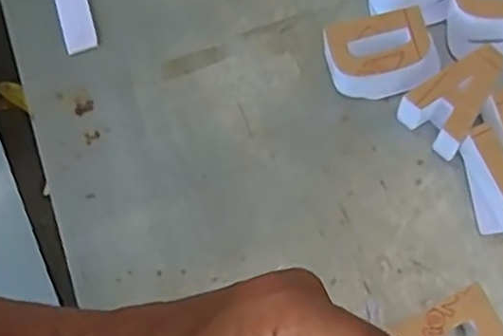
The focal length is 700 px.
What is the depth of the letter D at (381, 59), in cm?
59.4
